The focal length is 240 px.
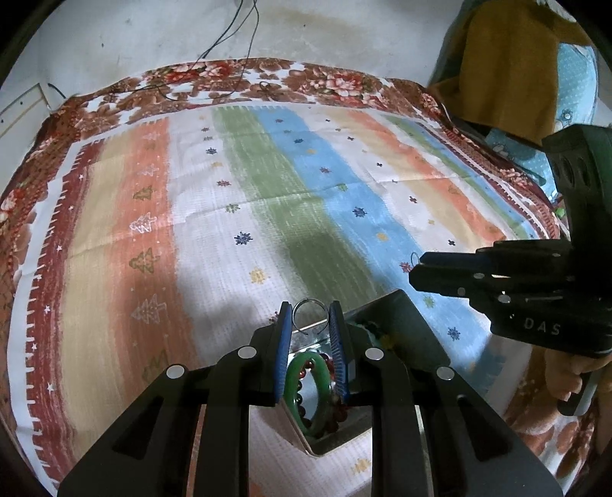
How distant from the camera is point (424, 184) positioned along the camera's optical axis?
48.8cm

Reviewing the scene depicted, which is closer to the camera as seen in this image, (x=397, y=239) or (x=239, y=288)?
(x=239, y=288)

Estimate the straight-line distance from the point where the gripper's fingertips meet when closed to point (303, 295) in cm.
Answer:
12.9

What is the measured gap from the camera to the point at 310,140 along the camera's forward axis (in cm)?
49.2

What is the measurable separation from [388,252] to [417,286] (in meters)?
0.19

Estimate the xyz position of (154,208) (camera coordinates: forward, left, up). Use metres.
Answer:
(0.285, 0.227, 0.064)

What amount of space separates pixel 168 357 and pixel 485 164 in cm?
118.6

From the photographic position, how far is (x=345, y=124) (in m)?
0.60

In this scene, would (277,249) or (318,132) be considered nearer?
(277,249)

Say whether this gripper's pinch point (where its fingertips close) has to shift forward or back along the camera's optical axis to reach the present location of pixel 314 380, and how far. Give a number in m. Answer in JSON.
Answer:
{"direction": "forward", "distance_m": 0.071}

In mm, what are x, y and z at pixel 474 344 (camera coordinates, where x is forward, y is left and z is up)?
(252, -230, -129)

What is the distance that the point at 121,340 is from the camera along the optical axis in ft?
0.56

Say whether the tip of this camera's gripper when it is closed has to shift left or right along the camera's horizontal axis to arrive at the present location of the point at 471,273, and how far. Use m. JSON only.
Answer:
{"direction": "right", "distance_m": 0.094}

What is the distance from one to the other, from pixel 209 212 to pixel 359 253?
0.21 metres

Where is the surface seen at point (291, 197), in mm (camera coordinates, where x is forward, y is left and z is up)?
(358, 29, 86)

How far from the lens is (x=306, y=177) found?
399 millimetres

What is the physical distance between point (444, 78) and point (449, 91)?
0.14 metres

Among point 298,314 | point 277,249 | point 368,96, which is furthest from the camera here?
point 368,96

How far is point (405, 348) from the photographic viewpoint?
0.21m

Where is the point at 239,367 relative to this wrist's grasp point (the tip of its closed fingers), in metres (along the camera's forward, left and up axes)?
(-0.060, 0.024, -0.004)

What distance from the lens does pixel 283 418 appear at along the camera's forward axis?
6.74 inches

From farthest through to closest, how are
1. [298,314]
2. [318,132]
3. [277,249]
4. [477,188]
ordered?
[477,188], [318,132], [277,249], [298,314]

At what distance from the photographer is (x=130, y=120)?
1.426 feet

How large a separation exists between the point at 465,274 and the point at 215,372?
134mm

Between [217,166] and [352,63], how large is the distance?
103.9 centimetres

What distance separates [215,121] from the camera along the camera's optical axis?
47.3 centimetres
